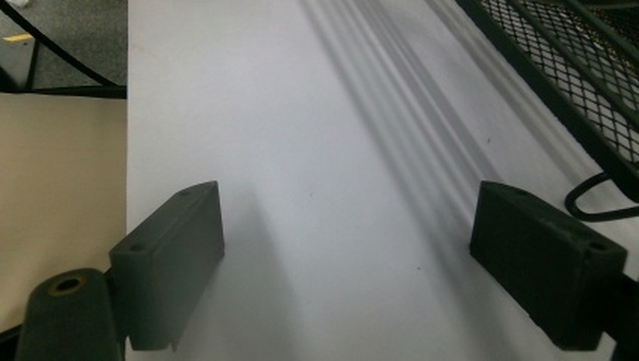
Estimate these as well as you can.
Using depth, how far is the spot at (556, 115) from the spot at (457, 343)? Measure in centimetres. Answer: 7.1cm
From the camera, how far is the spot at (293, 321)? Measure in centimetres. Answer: 9.2cm
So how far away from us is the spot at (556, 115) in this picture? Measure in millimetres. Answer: 93mm
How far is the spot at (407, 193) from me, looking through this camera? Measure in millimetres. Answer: 111mm
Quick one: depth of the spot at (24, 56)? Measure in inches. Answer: 43.4in
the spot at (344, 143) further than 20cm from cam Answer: no
